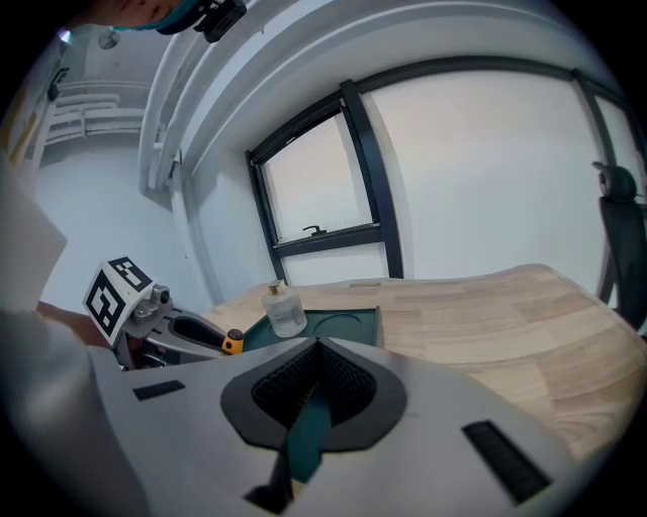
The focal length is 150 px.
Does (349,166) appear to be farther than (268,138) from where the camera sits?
No

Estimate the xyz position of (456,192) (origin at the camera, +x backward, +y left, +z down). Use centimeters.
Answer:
(-56.1, -63.2, -32.0)

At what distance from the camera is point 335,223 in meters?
0.917

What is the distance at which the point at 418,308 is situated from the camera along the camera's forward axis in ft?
1.070

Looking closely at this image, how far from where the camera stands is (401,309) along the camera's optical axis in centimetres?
34.4

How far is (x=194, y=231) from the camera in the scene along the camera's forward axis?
1.233 meters

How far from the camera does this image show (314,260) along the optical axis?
1.043 meters

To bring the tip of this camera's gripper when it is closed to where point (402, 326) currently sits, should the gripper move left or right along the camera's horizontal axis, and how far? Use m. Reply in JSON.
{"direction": "right", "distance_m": 0.173}

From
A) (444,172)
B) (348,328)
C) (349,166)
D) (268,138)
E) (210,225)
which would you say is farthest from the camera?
(210,225)

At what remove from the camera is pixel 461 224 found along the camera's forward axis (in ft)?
1.937

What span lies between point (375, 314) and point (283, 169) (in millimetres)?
1085

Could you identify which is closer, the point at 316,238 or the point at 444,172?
the point at 444,172

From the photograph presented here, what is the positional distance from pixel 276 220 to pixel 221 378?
117.1cm

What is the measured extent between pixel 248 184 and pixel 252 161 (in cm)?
19.3

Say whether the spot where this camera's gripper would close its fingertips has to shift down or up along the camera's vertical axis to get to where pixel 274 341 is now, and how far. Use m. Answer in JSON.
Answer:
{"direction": "down", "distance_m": 0.088}

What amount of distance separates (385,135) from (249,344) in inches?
39.21

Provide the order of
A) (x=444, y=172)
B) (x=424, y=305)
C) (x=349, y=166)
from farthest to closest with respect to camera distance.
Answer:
(x=349, y=166), (x=444, y=172), (x=424, y=305)

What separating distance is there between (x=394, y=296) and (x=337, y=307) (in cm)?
17.0

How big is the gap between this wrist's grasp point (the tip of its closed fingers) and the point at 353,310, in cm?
18.7

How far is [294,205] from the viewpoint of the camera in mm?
1009

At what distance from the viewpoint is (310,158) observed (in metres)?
0.851

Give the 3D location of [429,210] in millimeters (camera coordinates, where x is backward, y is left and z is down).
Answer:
(-654, -522, -242)

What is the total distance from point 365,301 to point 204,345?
0.392 meters

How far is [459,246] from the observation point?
0.622m

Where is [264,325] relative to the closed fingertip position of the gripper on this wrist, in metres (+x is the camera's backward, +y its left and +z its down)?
(-0.184, 0.116, 0.084)

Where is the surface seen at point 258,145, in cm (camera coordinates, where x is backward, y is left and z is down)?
(-95.4, 49.7, -86.2)

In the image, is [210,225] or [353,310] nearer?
[353,310]
